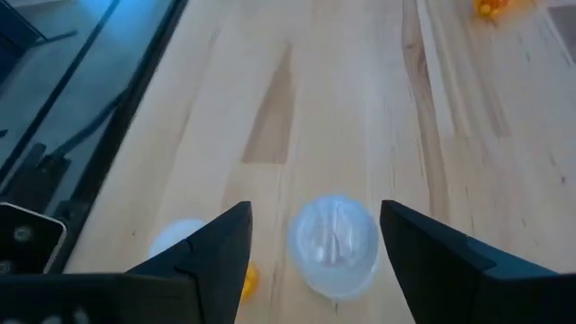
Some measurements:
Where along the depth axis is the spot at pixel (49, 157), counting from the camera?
~8.8 inches
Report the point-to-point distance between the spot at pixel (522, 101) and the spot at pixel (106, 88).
~12.6 inches
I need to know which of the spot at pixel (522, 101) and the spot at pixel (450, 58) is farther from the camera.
The spot at pixel (450, 58)
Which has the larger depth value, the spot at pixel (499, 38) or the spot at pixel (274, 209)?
The spot at pixel (499, 38)
